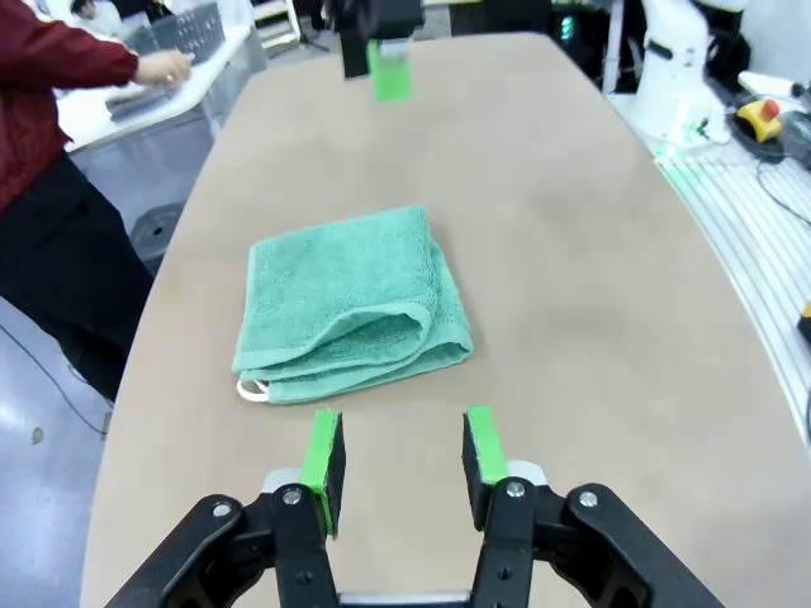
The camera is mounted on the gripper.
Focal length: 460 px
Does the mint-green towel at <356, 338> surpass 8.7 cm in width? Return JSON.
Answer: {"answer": true}
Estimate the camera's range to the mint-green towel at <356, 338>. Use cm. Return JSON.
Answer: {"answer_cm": 36.1}
